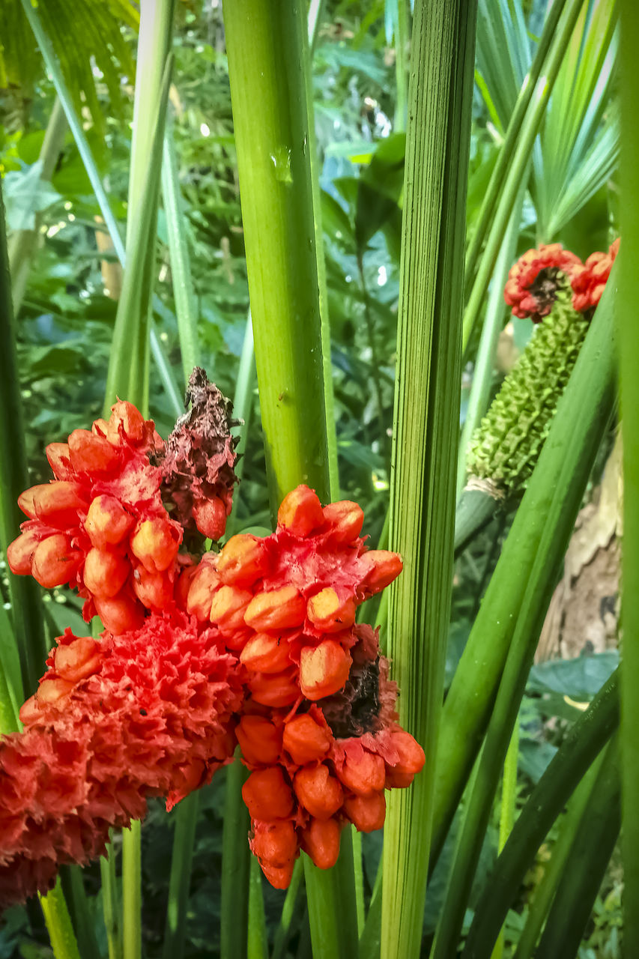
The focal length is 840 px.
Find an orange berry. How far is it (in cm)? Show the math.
Pixel: (54, 503)
Opposite edges: (18, 503), (82, 503)
Apparent span = 82 - 18 = 64 px
Actual span ≈ 2.3 cm
Distance = focal length * actual span / apparent span = 840 * 2.3 / 64 = 30.2 cm
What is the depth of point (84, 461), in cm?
29.5
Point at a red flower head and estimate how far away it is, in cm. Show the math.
Pixel: (127, 509)
Opposite edges: (49, 587), (225, 401)
Apparent span = sqrt((225 - 49)^2 + (587 - 401)^2) = 256 px
Actual span ≈ 9.0 cm
Distance = focal length * actual span / apparent span = 840 * 9.0 / 256 = 29.5 cm
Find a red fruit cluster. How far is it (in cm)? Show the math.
Pixel: (324, 766)
Opposite edges: (261, 866), (386, 663)
Apparent span = sqrt((386 - 261)^2 + (866 - 663)^2) = 238 px
Actual span ≈ 8.1 cm
Distance = focal length * actual span / apparent span = 840 * 8.1 / 238 = 28.6 cm
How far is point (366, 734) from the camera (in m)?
0.289
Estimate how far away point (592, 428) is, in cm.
34.9
